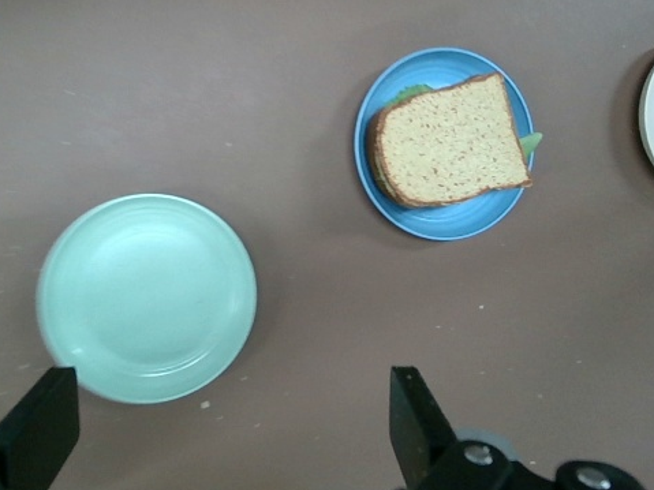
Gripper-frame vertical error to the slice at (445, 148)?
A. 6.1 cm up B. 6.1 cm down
A
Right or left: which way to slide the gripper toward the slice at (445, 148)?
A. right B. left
A
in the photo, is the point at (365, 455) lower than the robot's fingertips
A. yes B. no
A
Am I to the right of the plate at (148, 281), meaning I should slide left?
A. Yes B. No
A
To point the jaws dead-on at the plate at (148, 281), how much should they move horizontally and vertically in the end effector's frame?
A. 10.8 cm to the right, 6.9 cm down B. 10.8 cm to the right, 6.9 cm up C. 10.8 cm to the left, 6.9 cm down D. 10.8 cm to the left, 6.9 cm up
C
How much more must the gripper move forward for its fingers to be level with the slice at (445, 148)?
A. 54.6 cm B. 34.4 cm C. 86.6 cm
B
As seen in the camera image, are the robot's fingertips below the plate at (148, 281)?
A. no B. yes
B
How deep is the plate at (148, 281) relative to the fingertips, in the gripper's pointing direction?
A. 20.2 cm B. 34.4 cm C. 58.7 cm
B
